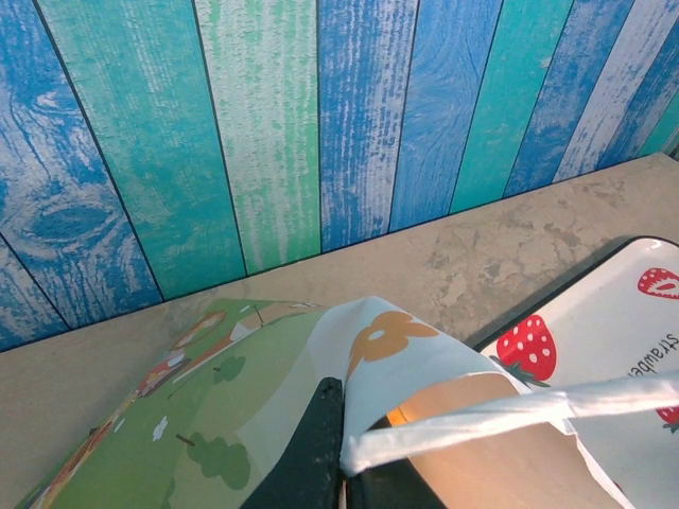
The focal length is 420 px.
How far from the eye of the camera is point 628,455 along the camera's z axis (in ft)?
1.124

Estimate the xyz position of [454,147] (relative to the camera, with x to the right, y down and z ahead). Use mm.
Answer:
(136, -128, 495)

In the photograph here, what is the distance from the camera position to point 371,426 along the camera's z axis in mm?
68

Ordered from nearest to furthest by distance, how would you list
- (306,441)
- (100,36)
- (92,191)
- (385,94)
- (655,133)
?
(306,441) → (100,36) → (92,191) → (385,94) → (655,133)

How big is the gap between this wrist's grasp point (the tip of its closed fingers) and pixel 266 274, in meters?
0.383

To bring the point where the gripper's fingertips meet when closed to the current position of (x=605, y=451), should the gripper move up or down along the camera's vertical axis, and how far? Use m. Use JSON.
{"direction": "down", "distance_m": 0.131}

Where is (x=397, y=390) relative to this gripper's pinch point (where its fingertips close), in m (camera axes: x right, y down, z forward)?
(0.010, -0.008, -0.018)

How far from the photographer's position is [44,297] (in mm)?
393

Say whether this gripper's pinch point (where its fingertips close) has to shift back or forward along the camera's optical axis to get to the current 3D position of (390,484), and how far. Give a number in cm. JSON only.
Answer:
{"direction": "back", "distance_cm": 4.2}

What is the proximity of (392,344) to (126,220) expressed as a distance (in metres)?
0.353

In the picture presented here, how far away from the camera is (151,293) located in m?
0.446

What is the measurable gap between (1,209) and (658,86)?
2.595 ft

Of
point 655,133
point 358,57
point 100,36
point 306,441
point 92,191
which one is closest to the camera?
point 306,441

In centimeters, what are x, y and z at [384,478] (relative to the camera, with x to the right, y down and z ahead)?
(0.6, 3.0, 5.5)

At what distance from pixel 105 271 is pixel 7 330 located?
0.358 feet

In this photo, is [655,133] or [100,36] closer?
[100,36]

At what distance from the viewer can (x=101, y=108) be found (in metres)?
0.310

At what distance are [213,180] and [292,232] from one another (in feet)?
0.380

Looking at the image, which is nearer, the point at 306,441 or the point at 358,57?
the point at 306,441

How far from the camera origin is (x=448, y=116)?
45.8cm

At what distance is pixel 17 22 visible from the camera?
0.258 m

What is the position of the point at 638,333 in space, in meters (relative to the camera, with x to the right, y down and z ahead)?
(0.309, 0.082, 0.426)

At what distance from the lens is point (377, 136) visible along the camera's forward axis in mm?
437

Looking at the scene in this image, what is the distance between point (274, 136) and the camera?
0.387 m

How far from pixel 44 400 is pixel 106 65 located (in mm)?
288

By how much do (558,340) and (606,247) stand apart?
7.11 inches
